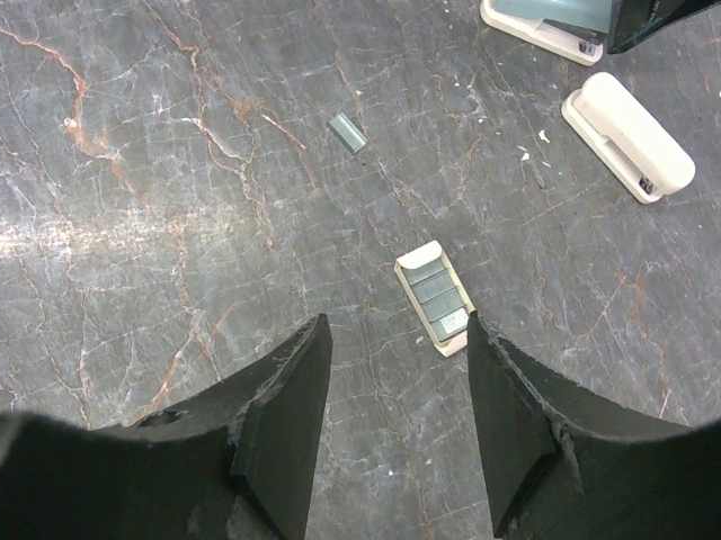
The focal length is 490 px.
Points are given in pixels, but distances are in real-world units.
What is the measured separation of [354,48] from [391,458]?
0.27 metres

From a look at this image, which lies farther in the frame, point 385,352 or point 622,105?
point 622,105

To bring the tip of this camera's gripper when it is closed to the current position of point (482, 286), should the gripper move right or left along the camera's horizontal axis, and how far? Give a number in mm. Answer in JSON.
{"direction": "right", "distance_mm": 70}

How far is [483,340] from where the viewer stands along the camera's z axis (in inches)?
4.70

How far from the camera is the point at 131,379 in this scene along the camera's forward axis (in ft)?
0.87

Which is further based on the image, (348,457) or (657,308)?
(657,308)

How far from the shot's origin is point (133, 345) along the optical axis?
268mm

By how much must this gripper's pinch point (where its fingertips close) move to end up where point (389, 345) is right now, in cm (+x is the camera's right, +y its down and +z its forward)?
(0.6, 2.9, 14.9)

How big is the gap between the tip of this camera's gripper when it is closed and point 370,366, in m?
0.15

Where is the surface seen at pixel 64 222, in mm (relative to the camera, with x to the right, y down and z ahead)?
(-157, -26, 274)

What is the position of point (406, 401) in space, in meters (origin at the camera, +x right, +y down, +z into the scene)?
(0.028, 0.079, 0.293)

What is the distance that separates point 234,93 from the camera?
0.31 metres

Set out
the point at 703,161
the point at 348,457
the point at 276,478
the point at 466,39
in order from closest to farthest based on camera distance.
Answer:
1. the point at 276,478
2. the point at 348,457
3. the point at 466,39
4. the point at 703,161

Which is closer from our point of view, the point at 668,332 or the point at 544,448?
the point at 544,448

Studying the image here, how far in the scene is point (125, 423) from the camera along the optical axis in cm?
26.0

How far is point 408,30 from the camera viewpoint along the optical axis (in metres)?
0.35

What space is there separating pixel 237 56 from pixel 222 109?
0.126 ft

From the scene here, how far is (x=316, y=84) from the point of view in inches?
12.68

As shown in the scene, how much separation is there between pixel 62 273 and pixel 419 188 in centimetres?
21.1

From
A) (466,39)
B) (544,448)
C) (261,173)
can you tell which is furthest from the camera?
(466,39)

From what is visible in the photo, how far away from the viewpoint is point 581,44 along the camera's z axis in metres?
0.37

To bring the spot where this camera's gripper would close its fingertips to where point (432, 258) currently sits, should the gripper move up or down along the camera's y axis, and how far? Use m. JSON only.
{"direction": "up", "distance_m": 0.024}

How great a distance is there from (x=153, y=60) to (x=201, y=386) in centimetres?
19.5

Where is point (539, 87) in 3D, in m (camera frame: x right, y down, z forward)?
(0.137, -0.141, 0.363)

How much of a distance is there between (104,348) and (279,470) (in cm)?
21.3

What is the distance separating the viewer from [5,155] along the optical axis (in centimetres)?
27.4

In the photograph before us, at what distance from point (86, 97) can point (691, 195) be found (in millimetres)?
437
